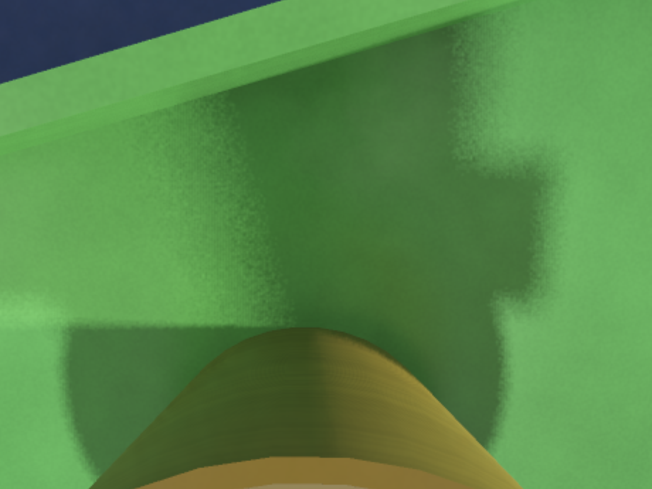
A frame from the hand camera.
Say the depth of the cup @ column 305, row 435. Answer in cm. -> 7.8
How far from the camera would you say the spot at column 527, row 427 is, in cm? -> 15.7
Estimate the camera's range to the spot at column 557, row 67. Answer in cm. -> 14.1
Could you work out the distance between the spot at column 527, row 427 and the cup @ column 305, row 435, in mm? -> 93
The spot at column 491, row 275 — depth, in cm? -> 14.9
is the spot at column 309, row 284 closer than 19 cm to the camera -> Yes
